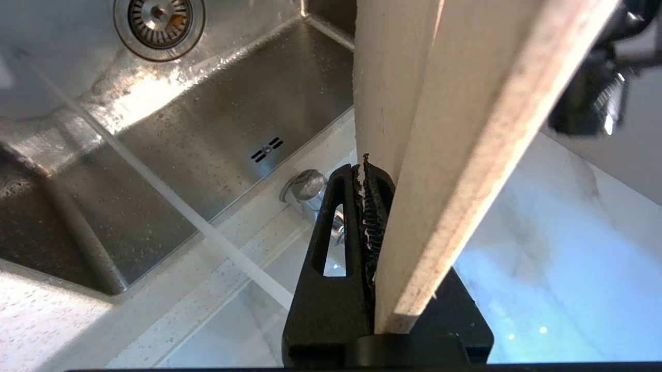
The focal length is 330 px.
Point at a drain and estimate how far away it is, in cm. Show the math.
Position in the image: (159, 25)
Edges: (117, 30), (201, 30)
Size in pixels = 201 - 117 = 84 px
True size ≈ 10.7 cm
Depth = focal length · true size / size in pixels = 330 · 10.7 / 84 = 42.0 cm
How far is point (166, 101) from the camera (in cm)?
49.0
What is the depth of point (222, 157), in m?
0.465
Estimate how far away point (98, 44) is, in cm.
39.1
